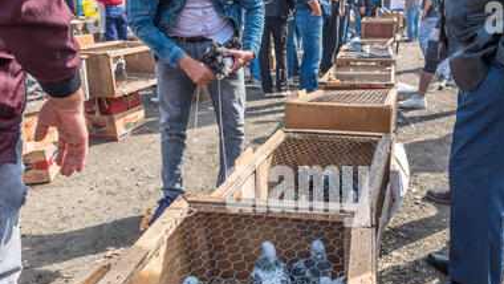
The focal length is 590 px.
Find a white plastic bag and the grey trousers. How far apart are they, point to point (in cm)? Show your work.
White plastic bag: at (398, 178), depth ≈ 263.6 cm
Grey trousers: at (181, 114), depth ≈ 263.6 cm
Gap across the image ≈ 101.2 cm
Depth gap = 263.6 - 263.6 = 0.0 cm
Straight-line distance = sqrt(gap across the image^2 + depth gap^2) = sqrt(101.2^2 + 0.0^2) = 101.2 cm
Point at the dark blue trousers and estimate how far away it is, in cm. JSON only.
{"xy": [490, 182], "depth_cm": 193.0}
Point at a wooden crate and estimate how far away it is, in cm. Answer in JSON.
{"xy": [342, 110], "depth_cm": 274.9}
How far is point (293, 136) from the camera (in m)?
2.77
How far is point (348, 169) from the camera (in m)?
2.70
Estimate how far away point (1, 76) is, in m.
1.53
